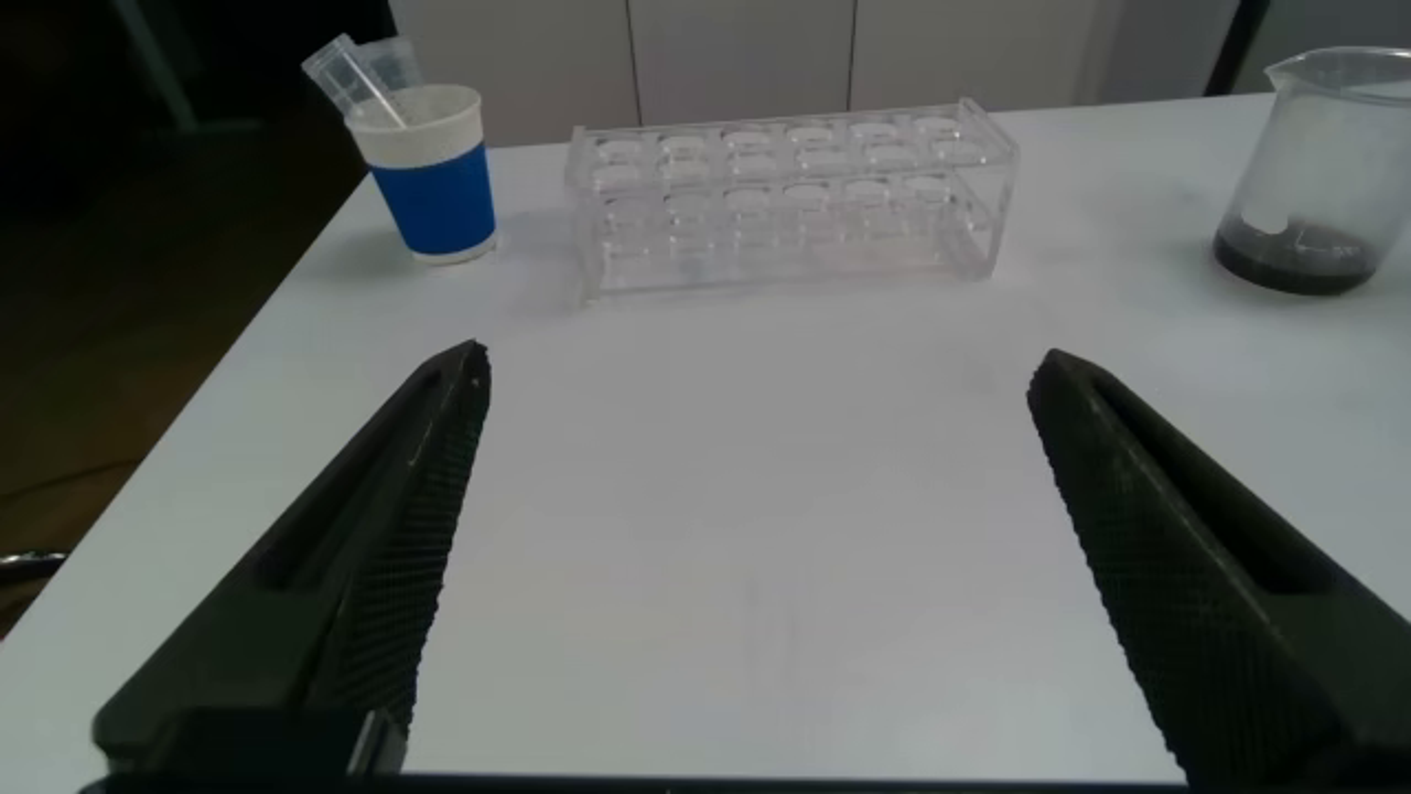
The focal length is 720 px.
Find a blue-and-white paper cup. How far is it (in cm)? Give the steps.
Pixel: (424, 157)
Endpoints: (410, 89), (432, 260)
Span in the image = sqrt((432 - 410)^2 + (260 - 89)^2) = 172 px
Physical span ≈ 10.5 cm
Depth = focal length * physical span / span in the image = 720 * 10.5 / 172 = 44.0 cm
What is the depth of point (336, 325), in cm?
41.4
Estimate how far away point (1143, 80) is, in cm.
122.4
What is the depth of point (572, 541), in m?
0.284
